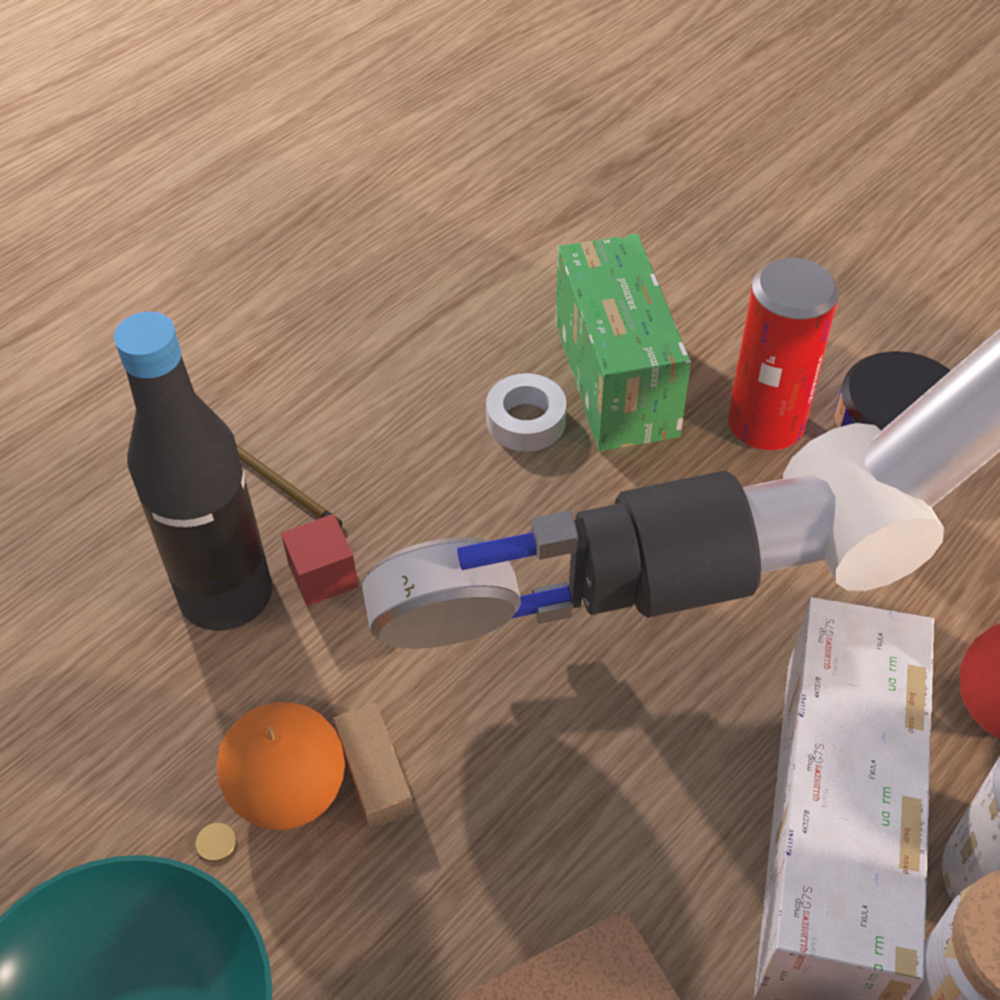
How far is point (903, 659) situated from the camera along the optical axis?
72.9 centimetres

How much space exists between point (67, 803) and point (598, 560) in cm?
33.4

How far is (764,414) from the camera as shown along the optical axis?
0.885 meters

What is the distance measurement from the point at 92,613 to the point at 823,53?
2.620 feet

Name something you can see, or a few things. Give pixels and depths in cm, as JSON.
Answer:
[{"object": "box", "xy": [850, 810], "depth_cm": 67.6}]

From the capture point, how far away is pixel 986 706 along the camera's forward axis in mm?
751

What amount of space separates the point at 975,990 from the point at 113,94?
38.58 inches

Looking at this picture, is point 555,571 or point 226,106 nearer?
point 555,571

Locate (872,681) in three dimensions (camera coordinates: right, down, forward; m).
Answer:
(0.199, 0.097, 0.720)

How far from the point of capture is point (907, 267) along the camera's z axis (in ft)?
3.370

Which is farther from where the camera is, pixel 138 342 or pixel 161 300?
pixel 161 300

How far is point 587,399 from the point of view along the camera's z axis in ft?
3.036

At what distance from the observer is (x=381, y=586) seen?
725mm

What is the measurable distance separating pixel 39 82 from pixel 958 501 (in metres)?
0.851

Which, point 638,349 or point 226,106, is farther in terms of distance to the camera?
point 226,106

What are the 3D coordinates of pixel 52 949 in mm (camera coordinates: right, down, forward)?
(-233, 234, 702)

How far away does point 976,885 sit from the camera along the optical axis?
60.2 centimetres

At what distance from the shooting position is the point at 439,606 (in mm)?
717
